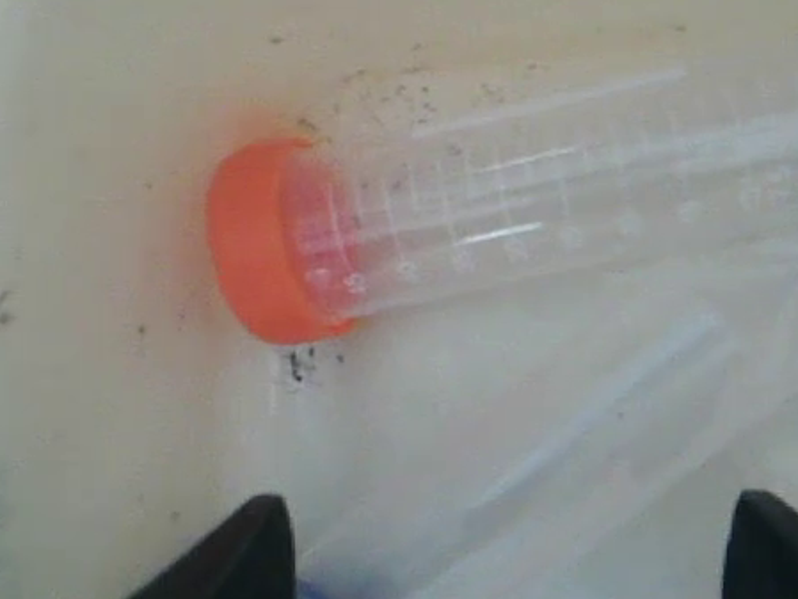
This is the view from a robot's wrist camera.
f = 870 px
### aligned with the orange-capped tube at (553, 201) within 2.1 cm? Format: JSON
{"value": false}

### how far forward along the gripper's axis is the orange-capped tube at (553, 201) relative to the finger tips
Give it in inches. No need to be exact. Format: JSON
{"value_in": 2}

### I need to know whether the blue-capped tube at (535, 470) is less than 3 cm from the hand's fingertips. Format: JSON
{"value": false}

